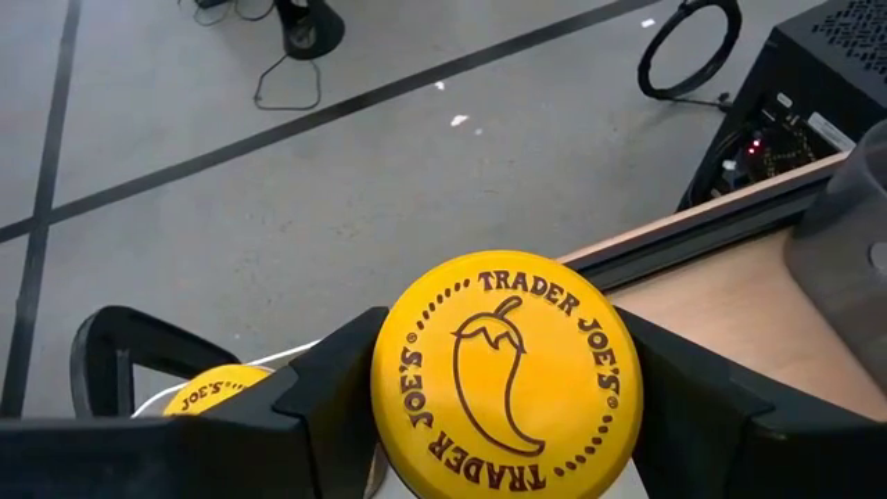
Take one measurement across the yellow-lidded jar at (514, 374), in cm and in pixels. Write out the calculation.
Physical size ≈ 4.7 cm
Endpoints: (372, 374), (640, 374)
Apparent size = 640 - 372 = 268 px
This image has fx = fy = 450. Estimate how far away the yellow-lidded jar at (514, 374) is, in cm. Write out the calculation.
Depth = focal length × physical size / apparent size = 450 × 4.7 / 268 = 7.9 cm
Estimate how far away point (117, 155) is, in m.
1.65
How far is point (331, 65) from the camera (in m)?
1.66
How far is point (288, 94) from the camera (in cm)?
162.9
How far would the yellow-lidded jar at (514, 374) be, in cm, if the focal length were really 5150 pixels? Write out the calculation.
Depth = focal length × physical size / apparent size = 5150 × 4.7 / 268 = 90.3 cm
